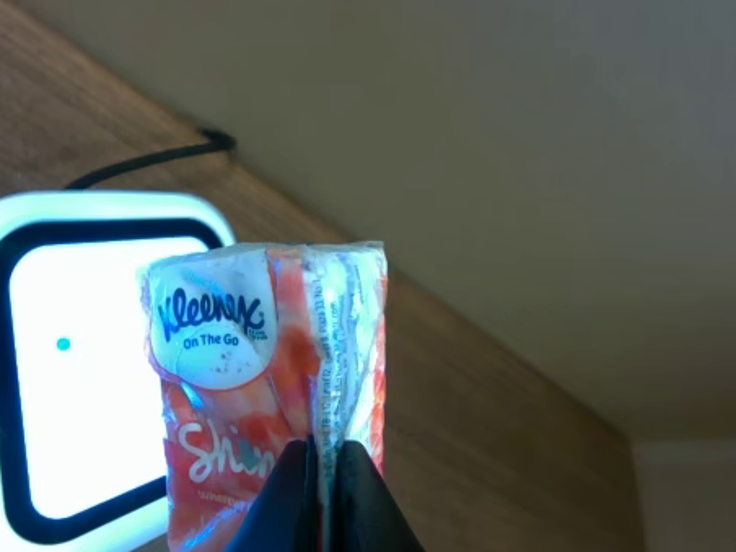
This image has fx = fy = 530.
farther one between the point at (x=346, y=233) and the point at (x=153, y=482): The point at (x=346, y=233).
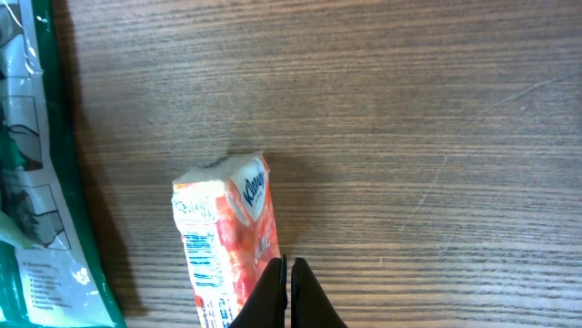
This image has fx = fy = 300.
farther one between the point at (x=346, y=50) and the point at (x=40, y=218): The point at (x=40, y=218).
